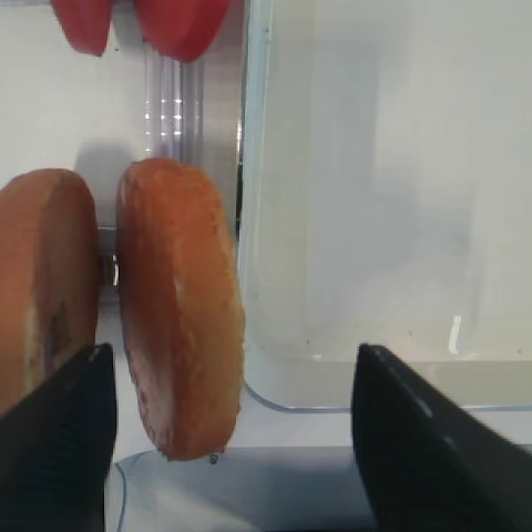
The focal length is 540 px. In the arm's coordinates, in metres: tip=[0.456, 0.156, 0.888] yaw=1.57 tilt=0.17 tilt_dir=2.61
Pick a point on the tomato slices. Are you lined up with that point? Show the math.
Tomato slices: at (181, 22)
Where the gripper would land: (231, 343)
Gap right in the image ≈ -0.010 m
Gap up in the image ≈ 0.078 m
Image right, in the arm's axes = (cos(yaw), sin(yaw)) = (cos(1.57), sin(1.57)) = (0.001, 1.000)
Image up, in the arm's axes = (-sin(yaw), cos(yaw)) = (-1.000, 0.001)
Move = gap right × image right + gap up × image up = -0.010 × (0.001, 1.000) + 0.078 × (-1.000, 0.001) = (-0.078, -0.010) m
Goal = tip + move = (0.456, 0.156) + (-0.078, -0.010) = (0.378, 0.146) m
Distance to move = √((-0.078)² + (-0.010)²) = 0.079 m
Lined up (within 0.02 m)? 0.079 ≥ 0.02, so no
